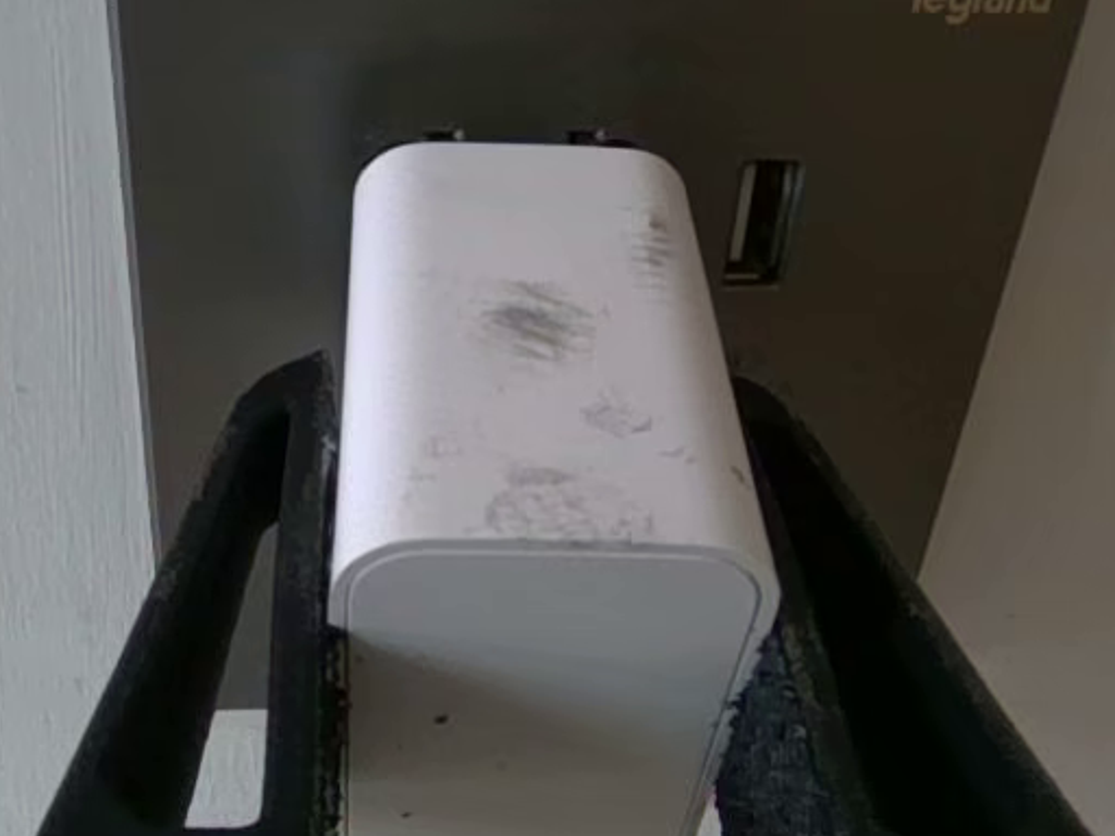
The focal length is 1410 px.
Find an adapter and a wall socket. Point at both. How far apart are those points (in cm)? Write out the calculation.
Adapter: pixel (543, 534), depth ≈ 9.3 cm
Wall socket: pixel (604, 101), depth ≈ 12.9 cm
Offset across the image ≈ 3.9 cm
Depth offset = 12.9 − 9.3 = 3.6 cm
Distance = √(offset across the image² + depth offset²) = √(3.9² + 3.6²) = 5.3 cm
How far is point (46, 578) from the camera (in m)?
0.163
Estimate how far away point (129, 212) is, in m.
0.132
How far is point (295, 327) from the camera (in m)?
0.139
